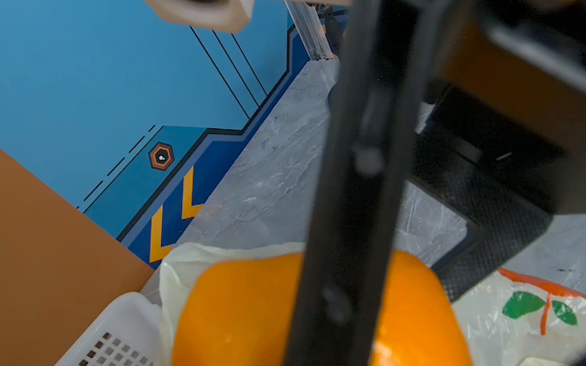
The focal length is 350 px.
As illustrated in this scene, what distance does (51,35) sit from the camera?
18.56 inches

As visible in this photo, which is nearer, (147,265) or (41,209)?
(41,209)

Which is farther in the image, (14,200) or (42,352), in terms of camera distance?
(42,352)

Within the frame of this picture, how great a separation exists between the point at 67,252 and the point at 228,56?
41.2 cm

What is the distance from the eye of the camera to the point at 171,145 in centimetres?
62.7

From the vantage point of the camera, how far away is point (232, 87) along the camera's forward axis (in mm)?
707

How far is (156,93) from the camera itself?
1.944 ft

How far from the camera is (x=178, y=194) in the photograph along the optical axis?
649mm

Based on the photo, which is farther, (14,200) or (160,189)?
(160,189)

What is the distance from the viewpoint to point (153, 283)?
594 millimetres

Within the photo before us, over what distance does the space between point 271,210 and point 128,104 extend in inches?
10.85

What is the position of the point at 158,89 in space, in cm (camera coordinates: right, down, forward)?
(-22.6, -15.1, 59.4)

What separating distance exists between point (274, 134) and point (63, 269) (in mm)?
393

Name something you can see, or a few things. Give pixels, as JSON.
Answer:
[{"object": "squashed orange", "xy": [225, 353]}]

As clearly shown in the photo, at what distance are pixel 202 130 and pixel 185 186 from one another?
0.338ft

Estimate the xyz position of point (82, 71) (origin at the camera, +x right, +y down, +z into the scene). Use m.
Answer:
(-0.298, -0.152, 0.506)

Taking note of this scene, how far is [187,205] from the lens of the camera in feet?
2.184

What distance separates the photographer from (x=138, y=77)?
1.852 feet
